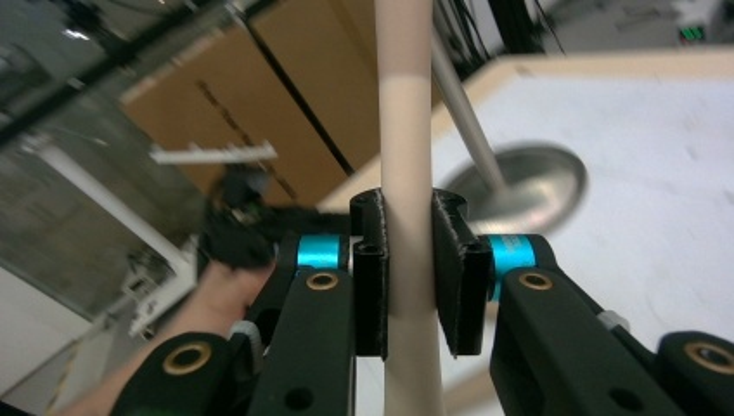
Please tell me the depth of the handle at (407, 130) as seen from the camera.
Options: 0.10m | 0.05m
0.10m
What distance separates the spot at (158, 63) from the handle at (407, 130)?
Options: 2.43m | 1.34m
2.43m
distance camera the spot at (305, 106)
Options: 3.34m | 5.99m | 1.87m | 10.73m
1.87m
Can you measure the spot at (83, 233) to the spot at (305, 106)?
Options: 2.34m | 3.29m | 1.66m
1.66m
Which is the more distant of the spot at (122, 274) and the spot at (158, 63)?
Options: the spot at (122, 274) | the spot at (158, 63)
the spot at (122, 274)
